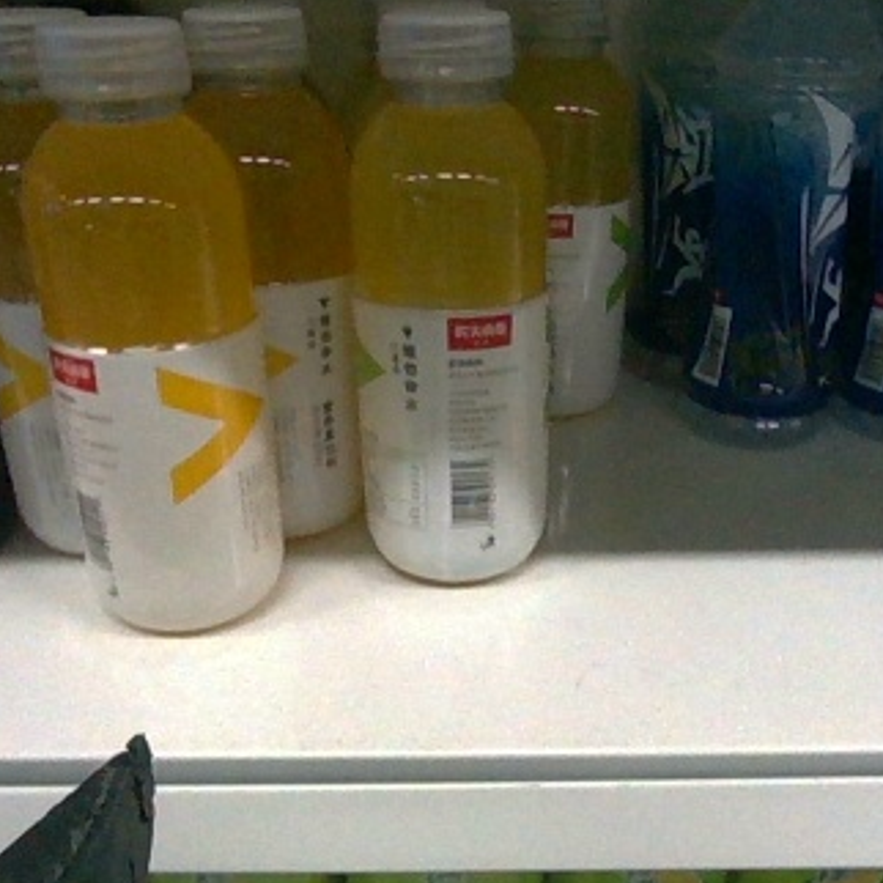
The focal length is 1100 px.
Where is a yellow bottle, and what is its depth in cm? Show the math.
Location: (250, 97)
Opposite edges: (238, 6), (355, 508)
Span in the image = sqrt((355 - 238)^2 + (508 - 6)^2) = 515 px
Actual span: about 17.5 cm
Distance = focal length * actual span / span in the image = 1100 * 17.5 / 515 = 37.4 cm
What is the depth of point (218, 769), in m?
0.32
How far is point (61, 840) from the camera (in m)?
0.08
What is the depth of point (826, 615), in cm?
37.9
